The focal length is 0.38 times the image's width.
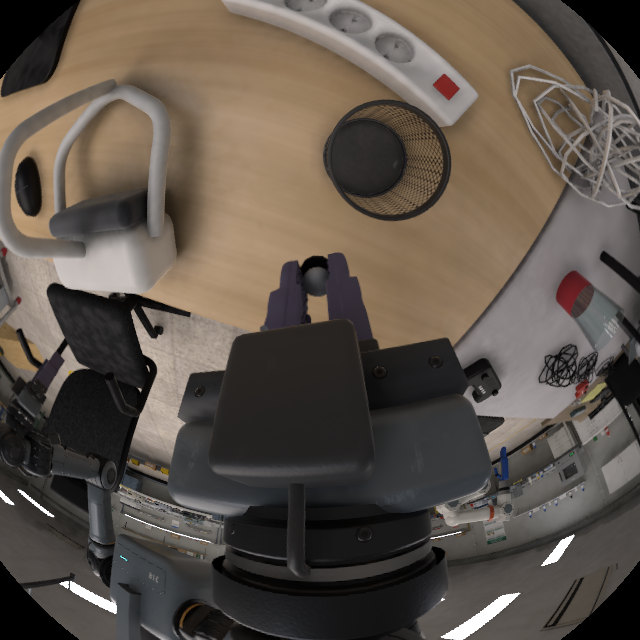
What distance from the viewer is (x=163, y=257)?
21.2cm

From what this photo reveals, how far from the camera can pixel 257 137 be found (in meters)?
0.181

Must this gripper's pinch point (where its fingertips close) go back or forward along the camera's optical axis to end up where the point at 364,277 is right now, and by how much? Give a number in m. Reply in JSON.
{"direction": "forward", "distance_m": 0.128}

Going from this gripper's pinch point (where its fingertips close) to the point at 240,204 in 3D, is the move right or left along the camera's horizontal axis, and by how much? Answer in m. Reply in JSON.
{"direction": "left", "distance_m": 0.081}

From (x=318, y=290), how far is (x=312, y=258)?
1.03 inches

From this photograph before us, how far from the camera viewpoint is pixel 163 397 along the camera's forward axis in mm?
1785

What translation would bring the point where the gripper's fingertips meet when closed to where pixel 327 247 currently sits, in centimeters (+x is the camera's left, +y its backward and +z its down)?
(-1.0, -10.3, -5.1)

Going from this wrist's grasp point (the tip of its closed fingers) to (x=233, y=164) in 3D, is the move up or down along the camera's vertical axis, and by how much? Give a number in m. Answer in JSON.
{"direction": "up", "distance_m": 0.126}

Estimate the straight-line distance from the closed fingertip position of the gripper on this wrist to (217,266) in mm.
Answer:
170

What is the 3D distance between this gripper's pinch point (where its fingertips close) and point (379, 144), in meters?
0.154

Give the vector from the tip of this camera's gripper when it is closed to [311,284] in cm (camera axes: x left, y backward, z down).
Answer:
(0.3, 1.3, 0.8)

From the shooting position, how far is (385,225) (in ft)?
0.794

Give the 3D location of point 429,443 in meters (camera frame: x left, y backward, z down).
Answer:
(-0.027, -0.050, 0.030)

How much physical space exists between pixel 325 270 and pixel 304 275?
0.013m

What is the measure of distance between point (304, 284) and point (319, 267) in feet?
0.047

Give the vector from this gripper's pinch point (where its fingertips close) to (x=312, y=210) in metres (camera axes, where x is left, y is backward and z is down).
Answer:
(0.006, -0.076, -0.084)

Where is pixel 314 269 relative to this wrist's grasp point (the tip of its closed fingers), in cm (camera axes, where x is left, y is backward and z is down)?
(0.1, 1.1, -0.1)

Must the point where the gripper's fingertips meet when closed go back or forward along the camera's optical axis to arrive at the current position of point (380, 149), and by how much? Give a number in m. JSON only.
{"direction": "forward", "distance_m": 0.032}

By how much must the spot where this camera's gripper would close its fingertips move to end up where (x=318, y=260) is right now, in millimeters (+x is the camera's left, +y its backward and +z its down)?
(-1, -1, -10)

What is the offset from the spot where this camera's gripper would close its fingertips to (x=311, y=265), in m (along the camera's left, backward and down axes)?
(0.004, -0.003, -0.007)
